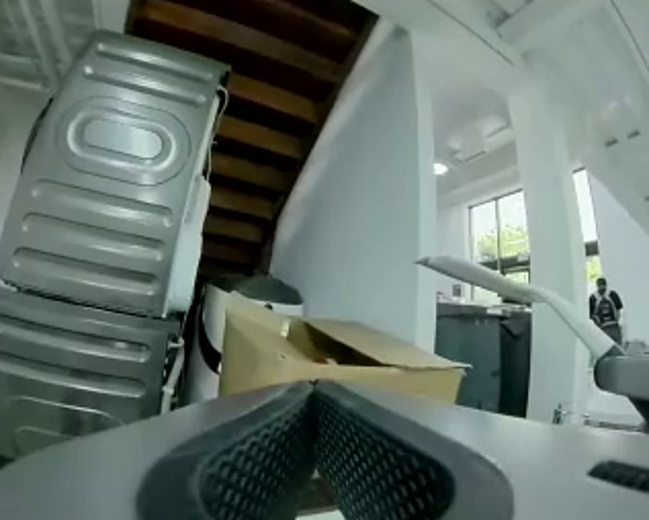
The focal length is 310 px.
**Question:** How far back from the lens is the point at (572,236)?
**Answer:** 134.7 cm

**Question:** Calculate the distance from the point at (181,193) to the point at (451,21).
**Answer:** 151.3 cm

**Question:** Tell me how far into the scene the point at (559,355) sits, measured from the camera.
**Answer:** 129.1 cm

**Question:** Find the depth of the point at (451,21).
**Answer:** 123.6 cm

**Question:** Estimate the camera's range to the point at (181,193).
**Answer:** 79.7 cm

